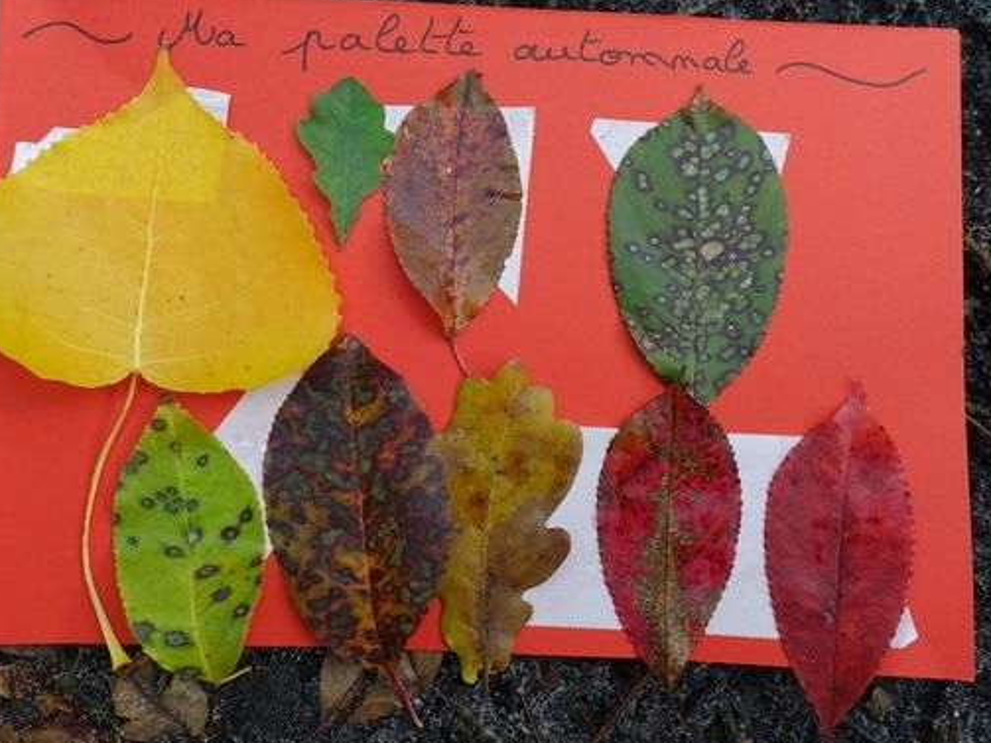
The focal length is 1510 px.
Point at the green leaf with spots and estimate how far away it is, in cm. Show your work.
Location: (696, 247)
Edges: (696, 397), (700, 89)
Apparent span = sqrt((700 - 696)**2 + (397 - 89)**2) = 308 px
Physical span ~ 7.8 cm
Distance = focal length * physical span / apparent span = 1510 * 7.8 / 308 = 38.2 cm
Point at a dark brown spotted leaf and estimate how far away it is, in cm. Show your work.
Location: (357, 505)
Edges: (341, 336), (373, 667)
Apparent span = sqrt((373 - 341)**2 + (667 - 336)**2) = 333 px
Physical span ~ 8.2 cm
Distance = focal length * physical span / apparent span = 1510 * 8.2 / 333 = 37.2 cm
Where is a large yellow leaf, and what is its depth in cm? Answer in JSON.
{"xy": [142, 257], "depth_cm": 37.0}
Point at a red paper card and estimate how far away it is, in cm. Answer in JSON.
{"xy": [552, 282], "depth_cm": 39.2}
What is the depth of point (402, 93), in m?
0.394
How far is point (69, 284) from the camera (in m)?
0.370
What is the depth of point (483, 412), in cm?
37.9
